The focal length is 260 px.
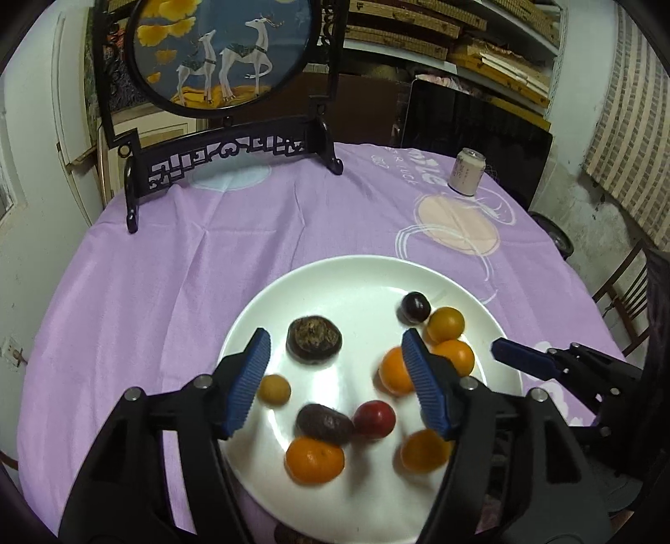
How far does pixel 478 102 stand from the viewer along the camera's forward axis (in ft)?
2.93

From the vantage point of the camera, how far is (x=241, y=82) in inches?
12.04

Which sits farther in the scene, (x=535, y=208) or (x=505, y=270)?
(x=535, y=208)

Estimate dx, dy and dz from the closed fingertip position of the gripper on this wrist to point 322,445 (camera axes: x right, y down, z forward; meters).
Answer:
(-0.008, 0.078, 0.003)

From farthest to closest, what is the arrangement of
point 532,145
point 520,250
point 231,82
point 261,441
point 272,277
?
point 532,145, point 520,250, point 231,82, point 272,277, point 261,441

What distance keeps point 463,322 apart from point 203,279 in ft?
0.87

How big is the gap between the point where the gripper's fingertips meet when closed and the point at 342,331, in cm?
9.7

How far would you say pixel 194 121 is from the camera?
2.771ft

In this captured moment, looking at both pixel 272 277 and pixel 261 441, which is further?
pixel 272 277

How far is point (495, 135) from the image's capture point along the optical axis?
101.1cm

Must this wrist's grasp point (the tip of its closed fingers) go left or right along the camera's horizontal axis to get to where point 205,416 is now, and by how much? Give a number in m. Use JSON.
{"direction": "left", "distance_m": 0.038}

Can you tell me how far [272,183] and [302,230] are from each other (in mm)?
145

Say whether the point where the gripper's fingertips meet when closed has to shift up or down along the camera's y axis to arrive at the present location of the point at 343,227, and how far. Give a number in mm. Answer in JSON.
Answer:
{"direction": "up", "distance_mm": 85}

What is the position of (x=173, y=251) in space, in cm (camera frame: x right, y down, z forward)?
(-20.1, -1.7, 27.5)

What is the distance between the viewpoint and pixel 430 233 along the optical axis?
0.36 meters

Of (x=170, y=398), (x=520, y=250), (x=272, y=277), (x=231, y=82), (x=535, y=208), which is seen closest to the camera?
(x=170, y=398)

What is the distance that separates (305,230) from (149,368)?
0.24m

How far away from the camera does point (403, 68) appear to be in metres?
0.93

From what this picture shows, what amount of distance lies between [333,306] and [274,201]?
21.1 cm

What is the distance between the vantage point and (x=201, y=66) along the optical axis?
24.9 centimetres

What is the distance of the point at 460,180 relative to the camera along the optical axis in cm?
46.1

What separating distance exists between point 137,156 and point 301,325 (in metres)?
0.37

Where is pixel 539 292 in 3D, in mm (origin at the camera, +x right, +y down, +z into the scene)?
(309, 40, 297)

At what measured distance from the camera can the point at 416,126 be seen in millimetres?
985

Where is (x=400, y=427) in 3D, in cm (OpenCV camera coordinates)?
(5.2, 12.7, 17.0)

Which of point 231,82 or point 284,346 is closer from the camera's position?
point 284,346

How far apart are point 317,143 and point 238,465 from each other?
503mm
